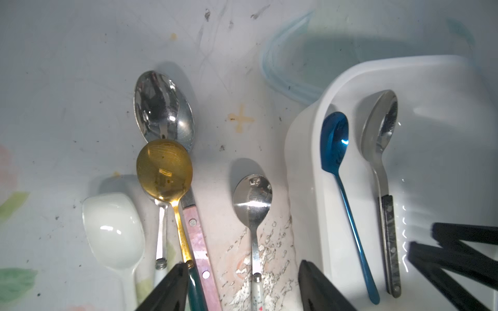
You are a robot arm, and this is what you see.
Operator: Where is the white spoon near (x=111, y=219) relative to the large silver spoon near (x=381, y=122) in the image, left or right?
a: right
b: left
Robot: b: left
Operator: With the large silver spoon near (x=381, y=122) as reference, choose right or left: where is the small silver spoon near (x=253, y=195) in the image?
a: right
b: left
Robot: b: left
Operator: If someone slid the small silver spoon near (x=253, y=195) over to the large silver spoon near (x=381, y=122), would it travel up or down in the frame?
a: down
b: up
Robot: b: up
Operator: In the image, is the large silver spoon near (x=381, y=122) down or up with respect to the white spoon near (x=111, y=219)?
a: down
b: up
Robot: b: up
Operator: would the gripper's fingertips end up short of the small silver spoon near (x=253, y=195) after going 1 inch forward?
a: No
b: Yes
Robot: b: Yes
